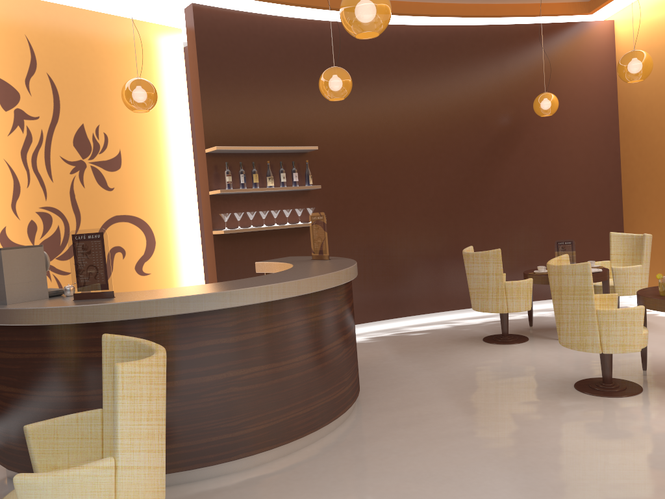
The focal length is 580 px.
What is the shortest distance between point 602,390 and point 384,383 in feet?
5.60

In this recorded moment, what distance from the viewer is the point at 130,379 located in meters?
2.09

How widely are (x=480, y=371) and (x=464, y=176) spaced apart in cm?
321

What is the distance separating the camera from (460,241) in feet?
24.9

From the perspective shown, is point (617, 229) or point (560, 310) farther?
point (617, 229)

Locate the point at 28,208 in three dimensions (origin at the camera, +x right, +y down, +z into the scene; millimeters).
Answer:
(-2926, -390, 5539)

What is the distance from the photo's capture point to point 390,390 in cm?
477

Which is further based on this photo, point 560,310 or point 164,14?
point 164,14

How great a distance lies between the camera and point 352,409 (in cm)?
436

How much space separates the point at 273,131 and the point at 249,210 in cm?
96

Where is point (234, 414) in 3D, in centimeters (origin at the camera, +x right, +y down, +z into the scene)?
(-58, 97, 339)

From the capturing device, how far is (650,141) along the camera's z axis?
23.7ft

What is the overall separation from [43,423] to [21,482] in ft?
2.01

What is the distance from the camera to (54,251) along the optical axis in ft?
18.7

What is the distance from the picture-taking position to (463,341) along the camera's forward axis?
6.28 meters

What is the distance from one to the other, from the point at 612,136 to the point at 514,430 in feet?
18.3

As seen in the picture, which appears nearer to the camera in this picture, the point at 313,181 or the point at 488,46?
the point at 313,181

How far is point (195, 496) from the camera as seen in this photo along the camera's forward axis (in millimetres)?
3175

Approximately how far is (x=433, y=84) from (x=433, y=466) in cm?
535

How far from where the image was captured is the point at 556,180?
25.5 ft

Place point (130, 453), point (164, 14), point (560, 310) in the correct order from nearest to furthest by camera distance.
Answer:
point (130, 453)
point (560, 310)
point (164, 14)

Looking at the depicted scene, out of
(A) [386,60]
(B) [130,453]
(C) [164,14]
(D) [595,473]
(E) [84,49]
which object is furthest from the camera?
(A) [386,60]

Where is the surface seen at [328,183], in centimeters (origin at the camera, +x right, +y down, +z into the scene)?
(-5, -80, 695)
